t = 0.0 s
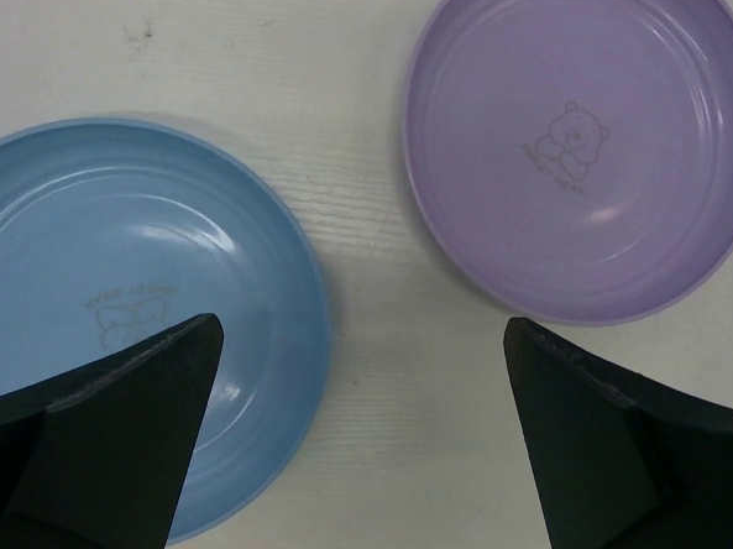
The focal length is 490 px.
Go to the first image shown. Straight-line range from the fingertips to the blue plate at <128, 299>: 15 cm.
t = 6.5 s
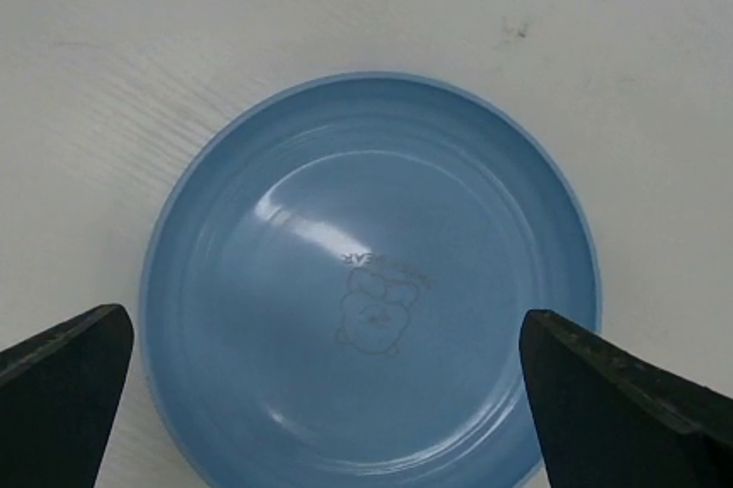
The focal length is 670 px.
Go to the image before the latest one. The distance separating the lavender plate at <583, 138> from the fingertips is 19 cm.
